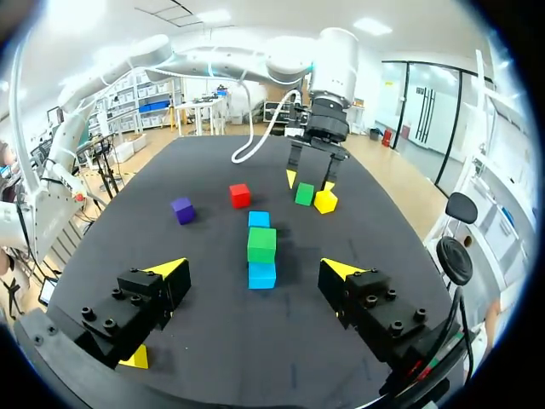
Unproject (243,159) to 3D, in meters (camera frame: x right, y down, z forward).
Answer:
(-0.046, -0.103, 0.473)

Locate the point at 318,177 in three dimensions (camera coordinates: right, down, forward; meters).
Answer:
(0.141, -0.051, 0.430)

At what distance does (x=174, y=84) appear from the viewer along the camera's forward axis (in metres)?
3.23

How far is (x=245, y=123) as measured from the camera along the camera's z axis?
378.6 cm

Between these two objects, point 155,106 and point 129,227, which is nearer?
point 129,227

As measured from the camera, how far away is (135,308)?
0.05 metres

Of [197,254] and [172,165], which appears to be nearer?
[197,254]

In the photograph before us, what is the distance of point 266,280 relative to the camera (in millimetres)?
188

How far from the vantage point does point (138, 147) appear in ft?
8.30

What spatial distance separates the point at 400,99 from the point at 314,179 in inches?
180.74

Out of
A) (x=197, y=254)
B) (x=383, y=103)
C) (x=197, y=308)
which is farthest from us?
(x=383, y=103)

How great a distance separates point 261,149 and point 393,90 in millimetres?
4742

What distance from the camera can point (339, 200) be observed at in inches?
13.95

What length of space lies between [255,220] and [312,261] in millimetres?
102

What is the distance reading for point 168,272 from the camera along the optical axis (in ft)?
0.25

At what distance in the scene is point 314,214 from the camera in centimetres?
31.8

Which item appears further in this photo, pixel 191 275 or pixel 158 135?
pixel 158 135

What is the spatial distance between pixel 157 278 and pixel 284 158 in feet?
1.57

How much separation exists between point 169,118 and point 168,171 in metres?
4.21

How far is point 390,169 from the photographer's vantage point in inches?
92.78

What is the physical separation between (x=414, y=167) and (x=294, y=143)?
12.509 feet

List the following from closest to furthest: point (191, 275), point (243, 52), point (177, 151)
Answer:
point (191, 275) → point (243, 52) → point (177, 151)

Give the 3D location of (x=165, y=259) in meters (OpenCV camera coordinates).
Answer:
(-0.137, 0.088, 0.222)
